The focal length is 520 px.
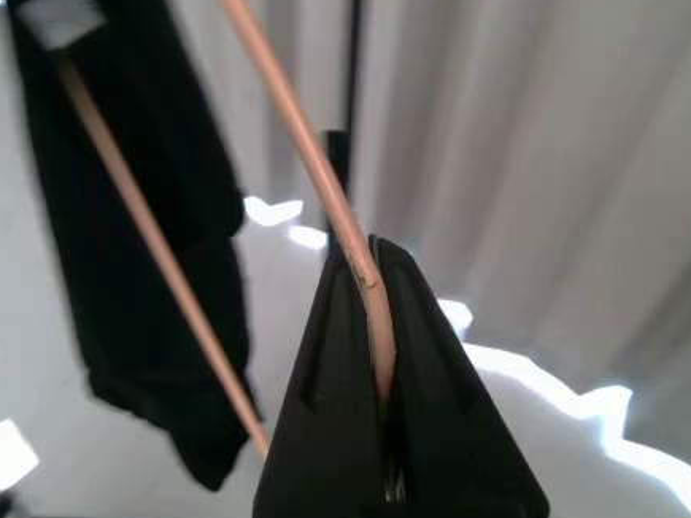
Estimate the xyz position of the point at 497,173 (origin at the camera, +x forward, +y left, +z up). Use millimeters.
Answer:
(1084, -314, 176)

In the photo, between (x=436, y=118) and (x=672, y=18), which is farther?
(x=436, y=118)

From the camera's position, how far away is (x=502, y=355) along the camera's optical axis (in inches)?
51.04

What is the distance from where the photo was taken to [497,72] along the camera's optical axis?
3.127ft

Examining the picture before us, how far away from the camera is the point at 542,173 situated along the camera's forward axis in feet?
3.242

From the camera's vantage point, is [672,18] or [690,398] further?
[690,398]

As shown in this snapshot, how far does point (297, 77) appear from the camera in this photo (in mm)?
1205

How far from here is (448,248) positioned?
1.284m

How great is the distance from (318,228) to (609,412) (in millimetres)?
868

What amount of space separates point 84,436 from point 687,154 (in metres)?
1.272

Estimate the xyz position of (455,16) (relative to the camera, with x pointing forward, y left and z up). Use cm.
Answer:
(95.4, -19.9, 44.2)

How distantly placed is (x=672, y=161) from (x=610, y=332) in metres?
0.392

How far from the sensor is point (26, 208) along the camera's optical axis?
1.527 meters

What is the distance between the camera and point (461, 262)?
1266 millimetres

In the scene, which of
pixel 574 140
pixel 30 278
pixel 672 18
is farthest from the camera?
pixel 30 278

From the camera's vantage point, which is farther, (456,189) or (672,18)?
(456,189)

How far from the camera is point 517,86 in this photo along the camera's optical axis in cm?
95.3

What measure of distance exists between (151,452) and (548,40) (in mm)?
1116

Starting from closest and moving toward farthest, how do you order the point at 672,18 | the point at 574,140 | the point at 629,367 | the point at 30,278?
the point at 672,18 < the point at 574,140 < the point at 629,367 < the point at 30,278

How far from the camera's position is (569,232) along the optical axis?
3.334ft

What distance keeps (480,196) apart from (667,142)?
1.280ft

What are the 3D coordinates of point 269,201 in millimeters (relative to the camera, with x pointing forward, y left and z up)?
(1540, 229, 174)

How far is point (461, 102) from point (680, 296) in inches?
21.09
